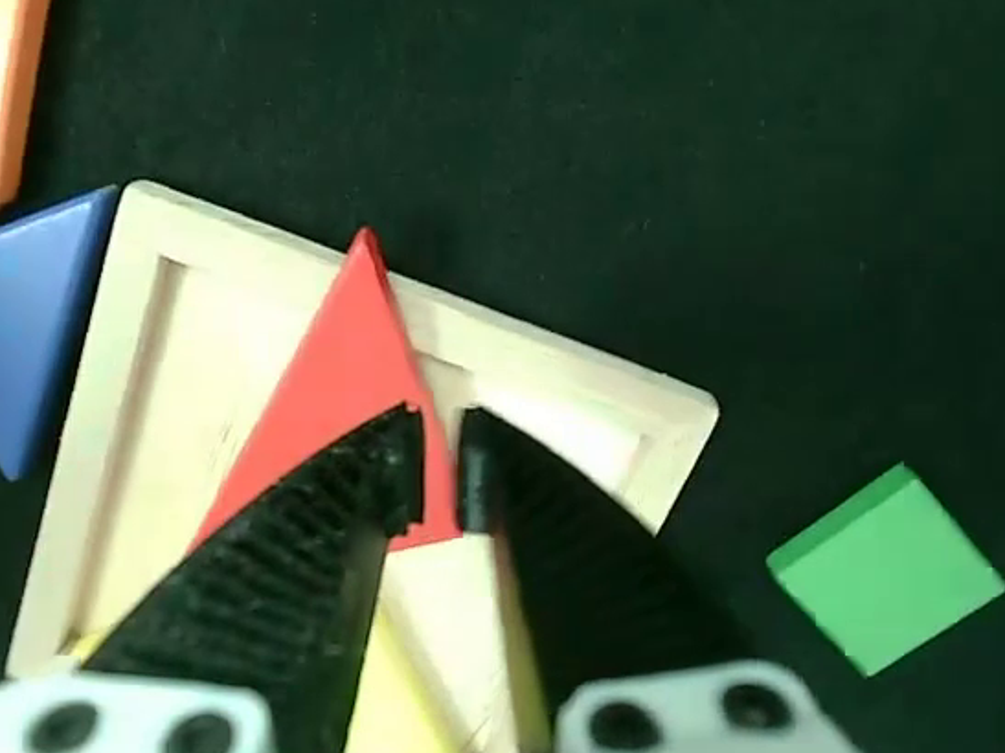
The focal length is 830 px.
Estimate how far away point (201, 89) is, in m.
0.166
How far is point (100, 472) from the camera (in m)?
0.180
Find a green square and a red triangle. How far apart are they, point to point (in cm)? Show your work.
Green square: pixel (886, 572), depth ≈ 18.2 cm
Red triangle: pixel (351, 370), depth ≈ 17.0 cm
Offset in the image plane ≈ 12.3 cm
Depth offset = 18.2 - 17.0 = 1.2 cm
Distance = √(offset in the image plane² + depth offset²) = √(12.3² + 1.2²) = 12.4 cm
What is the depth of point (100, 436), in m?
0.177
